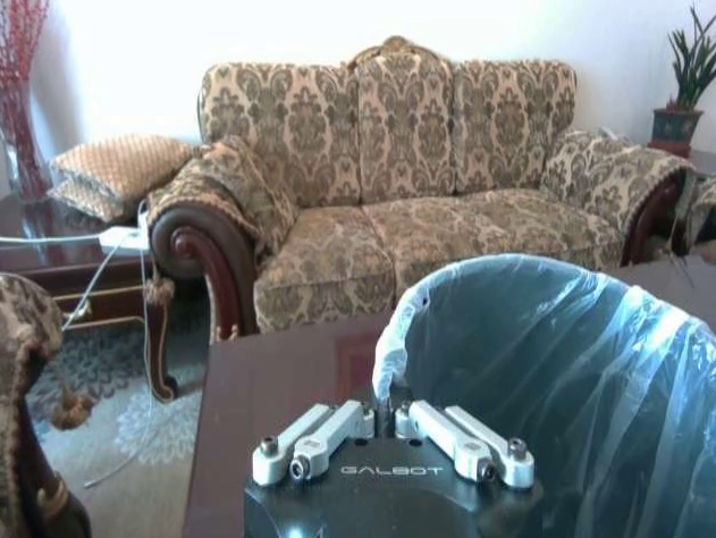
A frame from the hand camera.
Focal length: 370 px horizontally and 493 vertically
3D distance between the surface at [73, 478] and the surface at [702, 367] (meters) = 1.67
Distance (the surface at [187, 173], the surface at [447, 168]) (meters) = 1.26
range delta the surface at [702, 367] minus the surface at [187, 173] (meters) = -1.18
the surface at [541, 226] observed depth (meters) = 1.61
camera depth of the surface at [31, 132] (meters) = 1.67
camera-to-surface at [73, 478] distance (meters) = 1.27
